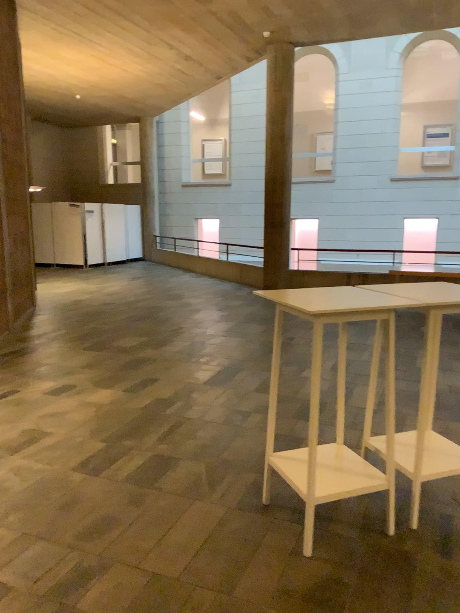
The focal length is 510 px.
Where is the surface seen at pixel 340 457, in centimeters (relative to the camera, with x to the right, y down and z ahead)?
(58, 81, 269)

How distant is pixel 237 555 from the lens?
235 centimetres

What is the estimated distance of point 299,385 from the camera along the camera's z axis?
181 inches

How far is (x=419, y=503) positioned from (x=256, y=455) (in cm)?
105

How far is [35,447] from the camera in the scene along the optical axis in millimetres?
3432

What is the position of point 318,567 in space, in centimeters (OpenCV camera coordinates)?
(39, 117, 227)

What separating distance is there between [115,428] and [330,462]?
176 cm

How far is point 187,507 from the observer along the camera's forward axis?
2742mm

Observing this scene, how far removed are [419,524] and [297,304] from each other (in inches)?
52.0

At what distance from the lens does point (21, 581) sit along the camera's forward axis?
2.19 meters

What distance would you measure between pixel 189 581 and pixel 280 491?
79 cm

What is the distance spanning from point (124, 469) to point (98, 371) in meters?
1.97

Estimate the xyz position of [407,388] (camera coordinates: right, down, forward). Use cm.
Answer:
(150, 71, 432)

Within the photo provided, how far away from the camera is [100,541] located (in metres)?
2.45

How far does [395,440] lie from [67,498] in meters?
1.81

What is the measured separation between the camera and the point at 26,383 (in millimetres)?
4613

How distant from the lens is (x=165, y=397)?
4352 mm

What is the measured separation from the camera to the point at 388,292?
7.98ft
